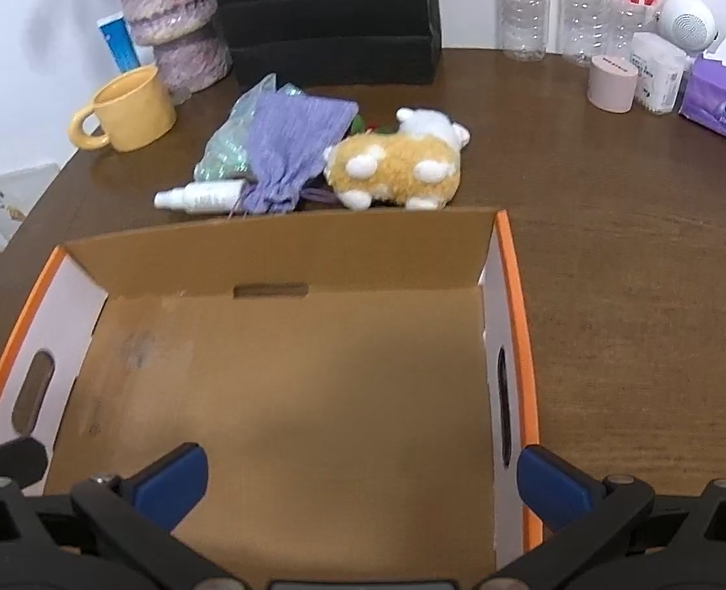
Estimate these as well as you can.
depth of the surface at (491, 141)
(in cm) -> ~45.3 centimetres
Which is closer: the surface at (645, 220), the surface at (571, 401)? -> The surface at (571, 401)
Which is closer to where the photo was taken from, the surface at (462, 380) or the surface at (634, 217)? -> The surface at (462, 380)
